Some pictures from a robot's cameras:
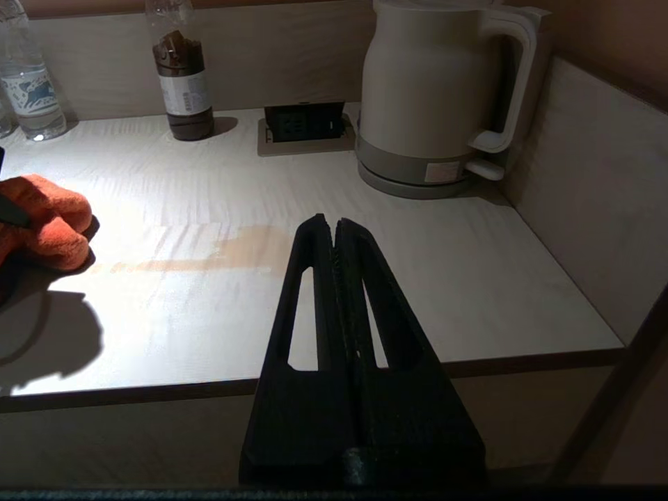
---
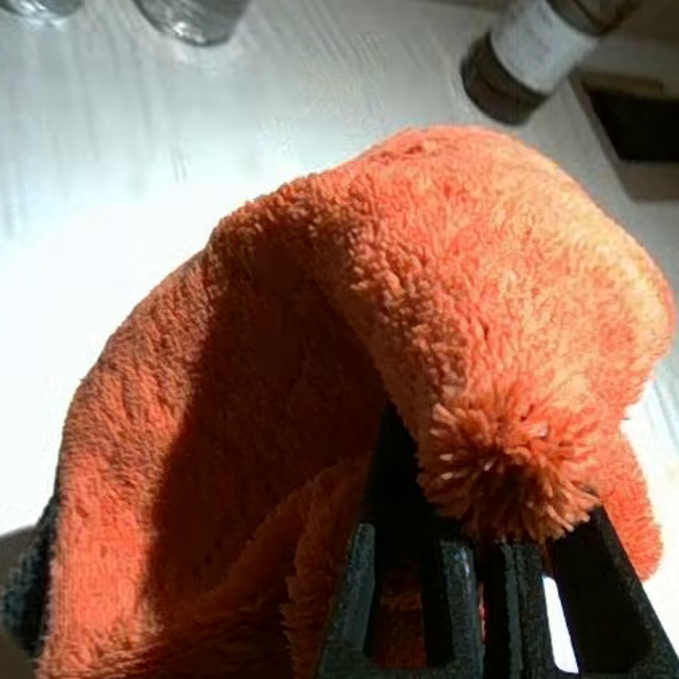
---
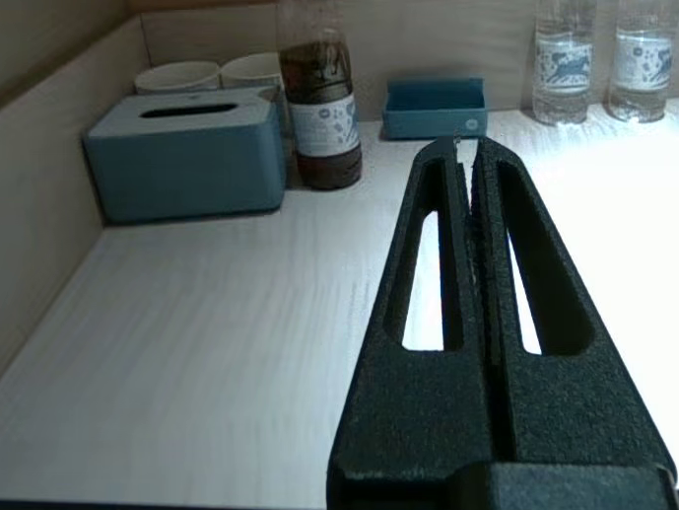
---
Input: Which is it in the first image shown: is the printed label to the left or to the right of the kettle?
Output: left
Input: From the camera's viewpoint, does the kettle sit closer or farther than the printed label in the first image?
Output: closer
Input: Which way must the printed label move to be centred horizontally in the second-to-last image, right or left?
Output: left
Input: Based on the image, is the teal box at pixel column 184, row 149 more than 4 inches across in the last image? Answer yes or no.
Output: yes
